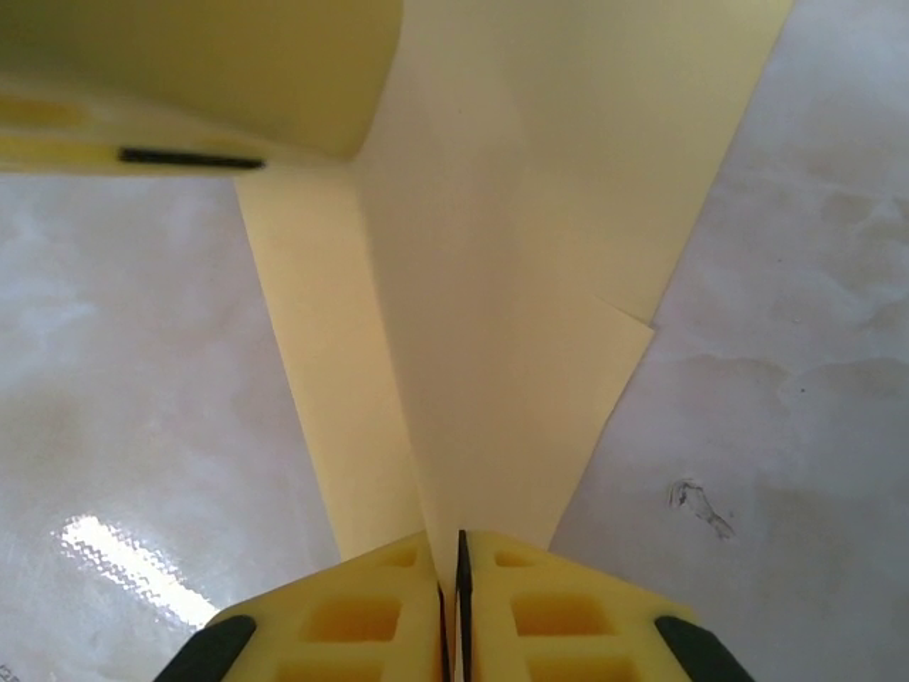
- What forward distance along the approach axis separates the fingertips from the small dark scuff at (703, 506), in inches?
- 0.5 in
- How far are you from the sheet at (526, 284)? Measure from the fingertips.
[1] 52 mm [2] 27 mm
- [1]
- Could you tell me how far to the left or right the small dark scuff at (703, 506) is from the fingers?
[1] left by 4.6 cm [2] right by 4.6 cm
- [2]
